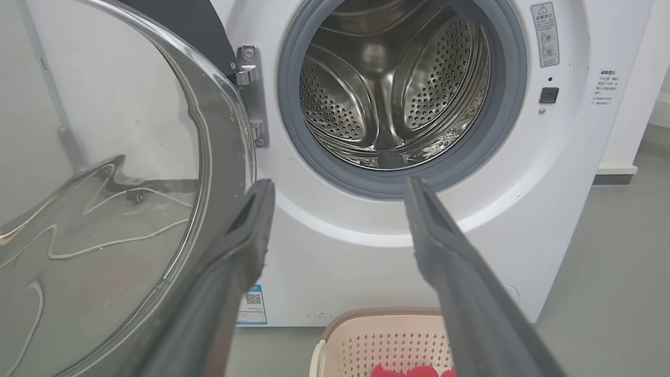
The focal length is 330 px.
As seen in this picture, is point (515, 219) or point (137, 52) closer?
point (137, 52)

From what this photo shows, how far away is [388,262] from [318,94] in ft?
1.442

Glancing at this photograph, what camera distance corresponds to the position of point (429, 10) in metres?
0.687

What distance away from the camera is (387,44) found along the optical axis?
75.9 cm

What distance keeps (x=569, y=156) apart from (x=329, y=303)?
46.8 centimetres

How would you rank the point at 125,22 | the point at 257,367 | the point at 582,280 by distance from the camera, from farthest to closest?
the point at 582,280, the point at 257,367, the point at 125,22

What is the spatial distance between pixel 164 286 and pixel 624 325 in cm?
86.7

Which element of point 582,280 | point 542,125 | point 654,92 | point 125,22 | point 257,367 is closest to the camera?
point 125,22

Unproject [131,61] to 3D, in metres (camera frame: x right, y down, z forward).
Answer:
(-0.165, -0.102, 0.264)

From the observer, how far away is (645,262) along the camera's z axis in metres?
0.819

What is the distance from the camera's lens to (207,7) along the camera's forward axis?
0.326 m

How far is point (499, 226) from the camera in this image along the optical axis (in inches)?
20.88

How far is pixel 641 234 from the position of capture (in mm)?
908

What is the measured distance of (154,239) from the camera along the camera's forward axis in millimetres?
330

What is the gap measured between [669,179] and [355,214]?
135.8 centimetres

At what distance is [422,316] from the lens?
54.8 cm

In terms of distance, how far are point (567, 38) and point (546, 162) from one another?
0.173 m

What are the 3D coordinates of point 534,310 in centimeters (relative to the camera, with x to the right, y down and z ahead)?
(38.3, 23.5, 63.1)

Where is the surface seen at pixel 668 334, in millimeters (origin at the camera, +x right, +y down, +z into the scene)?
(684, 301, 642)

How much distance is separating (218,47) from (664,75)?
1357 mm

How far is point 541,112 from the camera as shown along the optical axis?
1.483ft

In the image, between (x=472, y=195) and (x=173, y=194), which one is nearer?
(x=173, y=194)

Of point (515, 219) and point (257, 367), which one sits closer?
point (515, 219)
